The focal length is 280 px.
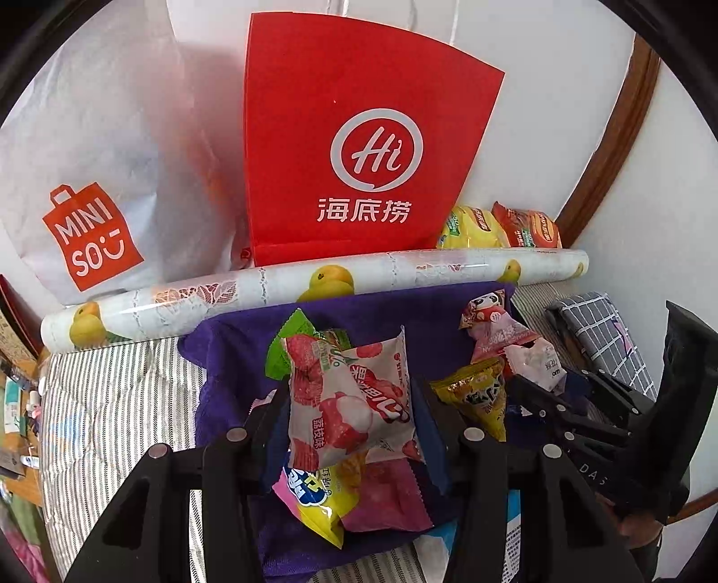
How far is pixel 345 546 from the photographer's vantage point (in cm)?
12.6

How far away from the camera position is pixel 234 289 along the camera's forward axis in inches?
8.46

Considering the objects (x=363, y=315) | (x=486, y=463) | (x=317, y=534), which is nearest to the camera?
(x=486, y=463)

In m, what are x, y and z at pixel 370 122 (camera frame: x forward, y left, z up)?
(0.183, -0.013, 0.152)

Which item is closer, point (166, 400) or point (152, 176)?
point (152, 176)

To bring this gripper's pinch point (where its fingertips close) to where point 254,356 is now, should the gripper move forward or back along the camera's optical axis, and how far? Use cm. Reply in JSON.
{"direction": "forward", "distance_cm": 9.6}

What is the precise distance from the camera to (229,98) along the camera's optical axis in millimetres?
202

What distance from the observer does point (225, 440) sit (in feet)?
0.235

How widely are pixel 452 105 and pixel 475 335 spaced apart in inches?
9.07

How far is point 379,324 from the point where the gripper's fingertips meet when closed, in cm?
14.9

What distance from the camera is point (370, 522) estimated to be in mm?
128

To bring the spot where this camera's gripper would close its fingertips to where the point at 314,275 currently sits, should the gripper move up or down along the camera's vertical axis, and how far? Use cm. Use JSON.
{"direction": "up", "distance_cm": 6.6}

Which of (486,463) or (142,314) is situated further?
(142,314)

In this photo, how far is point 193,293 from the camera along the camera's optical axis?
0.670 ft

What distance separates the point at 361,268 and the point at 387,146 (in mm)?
114

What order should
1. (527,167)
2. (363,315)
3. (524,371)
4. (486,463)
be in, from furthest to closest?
(527,167) → (363,315) → (524,371) → (486,463)

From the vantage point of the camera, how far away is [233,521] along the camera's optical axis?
4.3 cm

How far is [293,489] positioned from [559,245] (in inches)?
24.09

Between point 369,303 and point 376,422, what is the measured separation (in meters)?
0.172

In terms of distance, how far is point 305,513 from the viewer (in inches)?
5.21

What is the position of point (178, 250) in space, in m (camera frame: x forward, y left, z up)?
(0.203, 0.155, 0.054)

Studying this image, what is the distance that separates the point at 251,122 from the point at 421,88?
0.137 m

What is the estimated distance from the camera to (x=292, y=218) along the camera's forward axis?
0.245m

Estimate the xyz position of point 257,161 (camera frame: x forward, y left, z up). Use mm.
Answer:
(187, 77, 120)

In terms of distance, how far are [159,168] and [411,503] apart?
0.936 feet

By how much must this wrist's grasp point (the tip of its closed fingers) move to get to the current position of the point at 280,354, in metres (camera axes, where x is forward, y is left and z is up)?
(0.076, 0.057, 0.002)

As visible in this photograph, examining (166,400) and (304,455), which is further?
(166,400)
